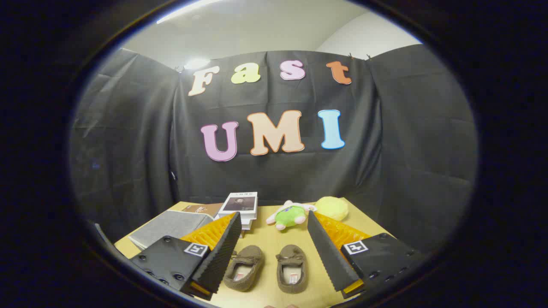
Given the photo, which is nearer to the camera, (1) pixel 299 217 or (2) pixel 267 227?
(1) pixel 299 217

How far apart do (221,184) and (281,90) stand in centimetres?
95.3

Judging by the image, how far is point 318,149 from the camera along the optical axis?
977mm

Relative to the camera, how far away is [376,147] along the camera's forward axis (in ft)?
2.884

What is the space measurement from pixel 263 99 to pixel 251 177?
2.208 ft

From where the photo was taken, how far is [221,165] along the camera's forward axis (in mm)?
1021

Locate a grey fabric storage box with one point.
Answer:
(171, 229)

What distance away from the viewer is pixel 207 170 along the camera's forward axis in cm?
102.3

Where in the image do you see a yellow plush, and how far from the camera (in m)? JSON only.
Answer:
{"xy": [332, 208], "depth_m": 0.566}

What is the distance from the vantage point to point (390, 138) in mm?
775

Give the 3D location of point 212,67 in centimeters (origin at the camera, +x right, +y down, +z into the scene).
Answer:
(-60.7, -98.3, 92.8)

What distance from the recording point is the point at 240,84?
0.947 m

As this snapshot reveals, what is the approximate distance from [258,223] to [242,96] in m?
1.000

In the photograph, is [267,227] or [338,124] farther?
[338,124]

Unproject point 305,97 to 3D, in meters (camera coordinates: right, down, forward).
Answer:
(0.206, -0.533, 0.948)

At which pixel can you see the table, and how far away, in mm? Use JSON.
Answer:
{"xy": [265, 237], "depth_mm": 516}

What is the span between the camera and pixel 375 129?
85.9cm

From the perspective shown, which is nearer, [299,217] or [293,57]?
[299,217]

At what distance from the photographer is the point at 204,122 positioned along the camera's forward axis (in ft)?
3.219

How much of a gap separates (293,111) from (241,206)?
793mm
